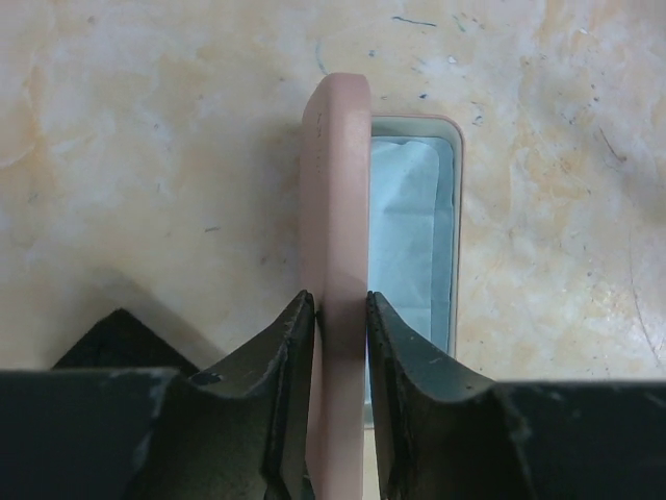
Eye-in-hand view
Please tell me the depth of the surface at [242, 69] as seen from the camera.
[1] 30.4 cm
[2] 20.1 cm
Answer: [2]
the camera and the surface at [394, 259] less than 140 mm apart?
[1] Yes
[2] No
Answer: [2]
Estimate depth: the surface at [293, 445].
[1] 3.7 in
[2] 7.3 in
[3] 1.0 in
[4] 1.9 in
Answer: [1]
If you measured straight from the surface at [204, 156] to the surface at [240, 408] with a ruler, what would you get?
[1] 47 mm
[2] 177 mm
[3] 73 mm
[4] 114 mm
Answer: [2]
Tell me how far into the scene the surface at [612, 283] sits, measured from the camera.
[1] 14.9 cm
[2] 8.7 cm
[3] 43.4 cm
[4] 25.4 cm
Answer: [4]
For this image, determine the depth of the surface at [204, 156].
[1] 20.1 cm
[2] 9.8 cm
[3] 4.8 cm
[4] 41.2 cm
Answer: [1]
